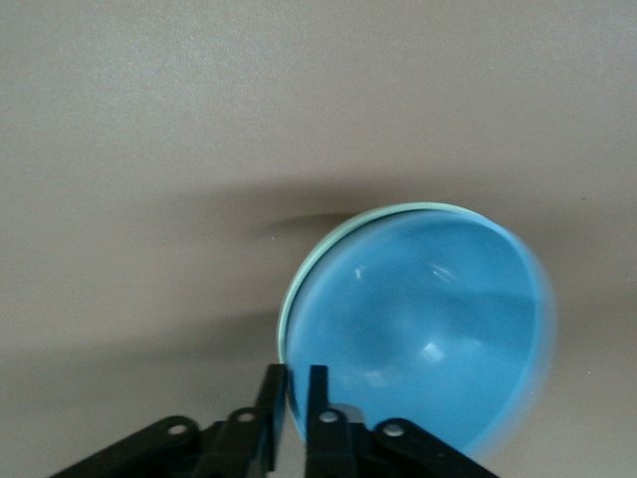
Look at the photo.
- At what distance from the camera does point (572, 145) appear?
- 23.9 cm
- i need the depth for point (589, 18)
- 21.9 cm
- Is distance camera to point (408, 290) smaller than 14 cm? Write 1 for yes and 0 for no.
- 0
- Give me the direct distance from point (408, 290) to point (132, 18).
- 19.6 cm
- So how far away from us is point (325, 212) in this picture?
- 22.9 cm
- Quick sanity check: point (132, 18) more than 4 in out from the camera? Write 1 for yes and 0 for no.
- 1
